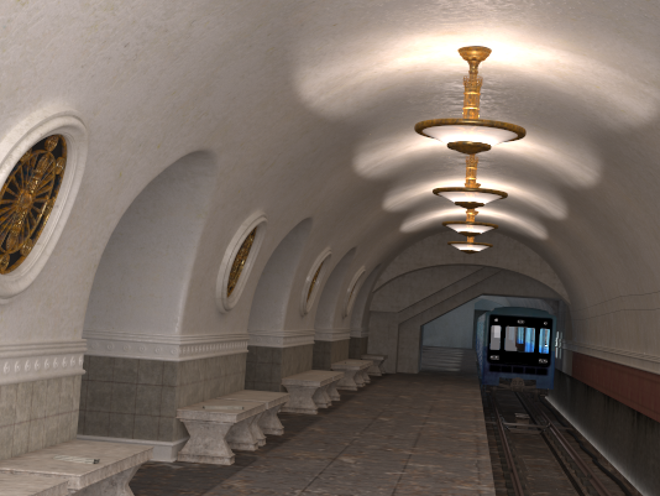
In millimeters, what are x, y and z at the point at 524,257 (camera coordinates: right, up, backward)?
(5118, -259, -28718)

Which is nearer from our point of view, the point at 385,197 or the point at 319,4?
the point at 319,4

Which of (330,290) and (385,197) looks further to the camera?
(330,290)

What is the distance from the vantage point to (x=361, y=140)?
13.2m

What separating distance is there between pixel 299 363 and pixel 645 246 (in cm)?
634

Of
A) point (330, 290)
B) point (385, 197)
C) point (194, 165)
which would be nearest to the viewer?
point (194, 165)

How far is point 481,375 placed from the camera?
35.3 metres

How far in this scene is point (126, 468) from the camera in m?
7.31

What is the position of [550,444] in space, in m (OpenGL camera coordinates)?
(4.97, -4.43, -24.63)

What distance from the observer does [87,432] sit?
1083cm

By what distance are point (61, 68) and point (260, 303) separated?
10853 millimetres

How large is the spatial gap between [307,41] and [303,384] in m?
8.91

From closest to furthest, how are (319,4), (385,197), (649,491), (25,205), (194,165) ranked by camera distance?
(25,205), (319,4), (194,165), (649,491), (385,197)

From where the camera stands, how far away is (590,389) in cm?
2555

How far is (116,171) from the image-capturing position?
7.77 meters

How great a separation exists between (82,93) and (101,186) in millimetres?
1208

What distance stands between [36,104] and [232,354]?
7.36 meters

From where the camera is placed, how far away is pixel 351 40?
9.04 m

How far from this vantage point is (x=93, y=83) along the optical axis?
259 inches

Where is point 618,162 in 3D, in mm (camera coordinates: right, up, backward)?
(3332, 985, -12584)

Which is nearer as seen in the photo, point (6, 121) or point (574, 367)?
point (6, 121)

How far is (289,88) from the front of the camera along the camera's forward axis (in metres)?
9.56

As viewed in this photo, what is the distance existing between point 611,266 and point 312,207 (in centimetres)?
651
